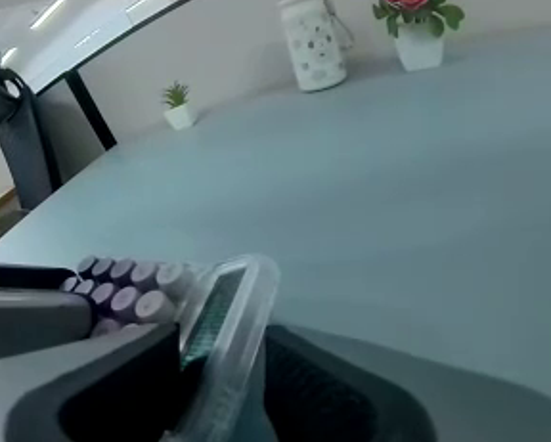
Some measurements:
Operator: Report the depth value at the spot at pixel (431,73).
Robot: The camera is 32.8 cm from the spot at pixel (431,73).
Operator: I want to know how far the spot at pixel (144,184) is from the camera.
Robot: That's 34.2 cm.
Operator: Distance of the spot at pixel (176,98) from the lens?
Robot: About 48.3 cm from the camera.
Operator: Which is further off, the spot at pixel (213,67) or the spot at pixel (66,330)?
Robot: The spot at pixel (213,67) is the more distant one.
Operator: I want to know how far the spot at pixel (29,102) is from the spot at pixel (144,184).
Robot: Roughly 51.2 cm in a straight line.
